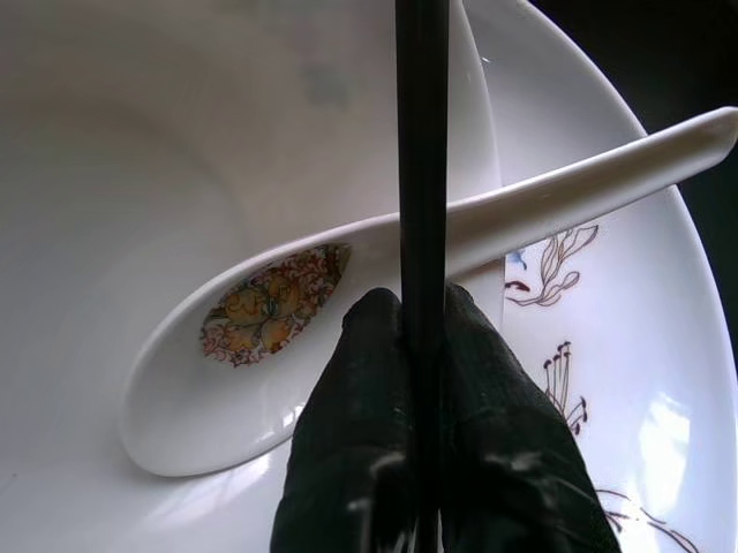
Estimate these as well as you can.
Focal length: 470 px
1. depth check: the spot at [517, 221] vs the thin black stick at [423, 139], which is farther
spot at [517, 221]
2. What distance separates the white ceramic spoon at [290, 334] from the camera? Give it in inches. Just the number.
4.6
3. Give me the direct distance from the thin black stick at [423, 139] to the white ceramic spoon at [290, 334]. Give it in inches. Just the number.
2.6
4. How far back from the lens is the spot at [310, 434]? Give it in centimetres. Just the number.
6.2
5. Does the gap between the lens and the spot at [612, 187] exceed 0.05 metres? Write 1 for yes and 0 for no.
1
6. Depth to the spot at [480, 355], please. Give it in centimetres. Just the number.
6.8
